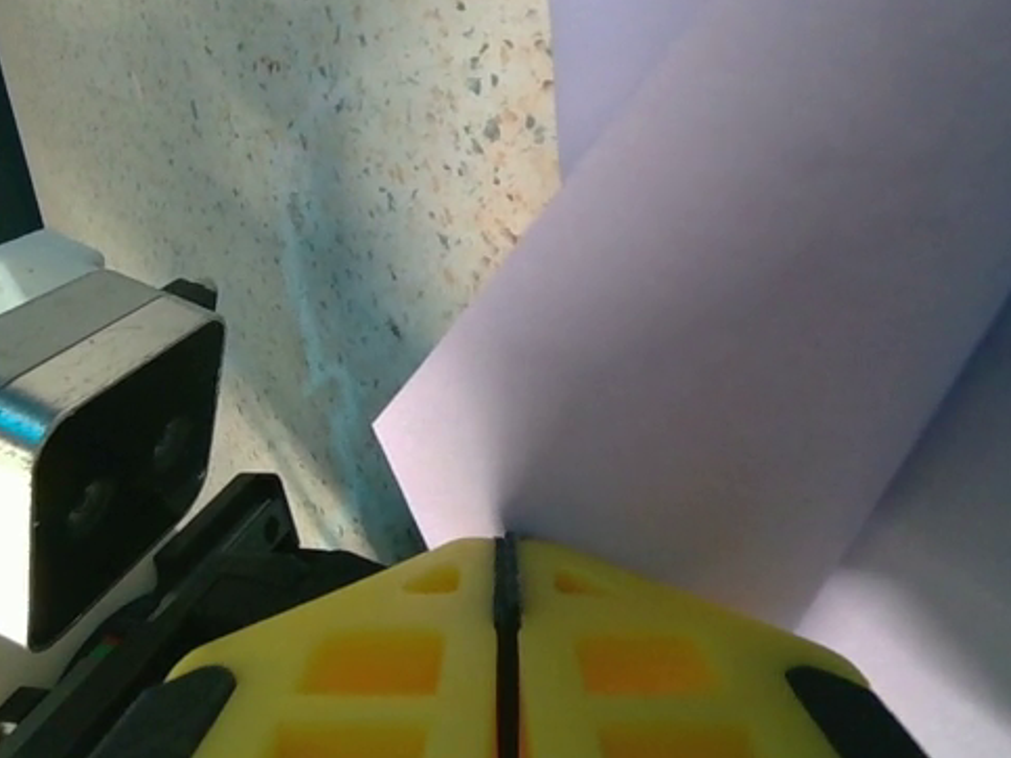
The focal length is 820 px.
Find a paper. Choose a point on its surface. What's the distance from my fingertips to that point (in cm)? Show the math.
Where the fingertips would meet: at (507, 581), depth ≈ 9.3 cm
Paper: at (689, 384), depth ≈ 8.7 cm
Forward = object depth − fingertip depth = 8.7 − 9.3 = -0.6 cm
Right of the fingertips ≈ 1.9 cm
Down from the fingertips ≈ -2.3 cm
Distance = √(forward² + right² + down²) = √((-0.6)² + 1.9² + (-2.3)²) = 3.0 cm
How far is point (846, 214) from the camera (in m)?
0.07
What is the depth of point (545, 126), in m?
0.11
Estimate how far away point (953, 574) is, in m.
0.08
